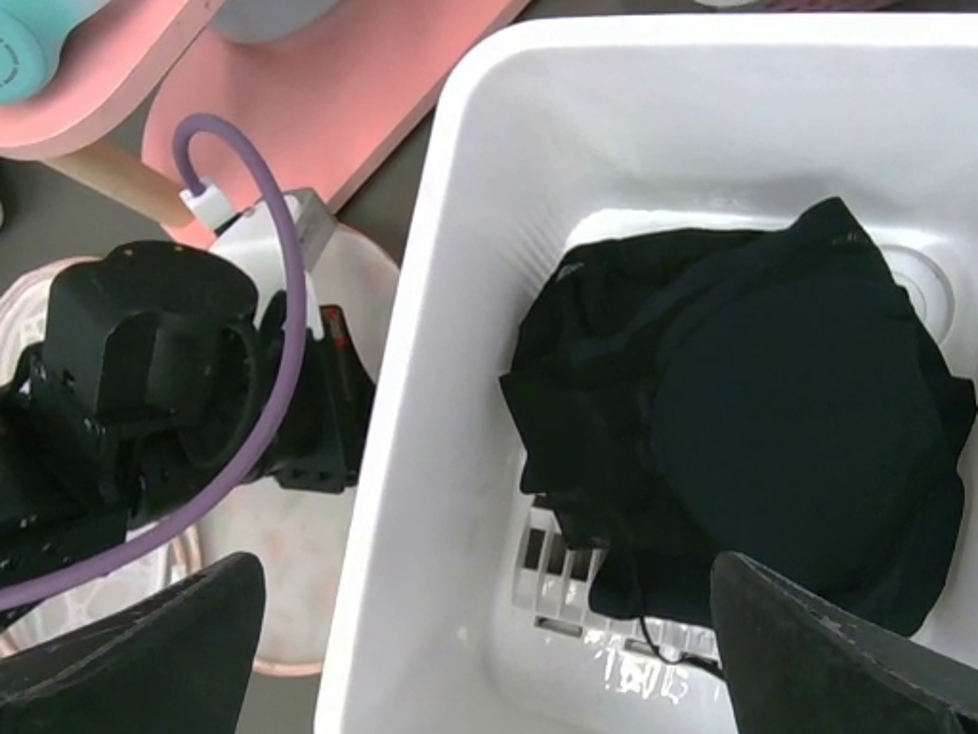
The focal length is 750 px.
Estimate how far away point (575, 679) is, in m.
0.432
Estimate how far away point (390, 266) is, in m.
0.509
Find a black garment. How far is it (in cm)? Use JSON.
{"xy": [719, 392], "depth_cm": 32.1}
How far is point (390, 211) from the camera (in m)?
0.515
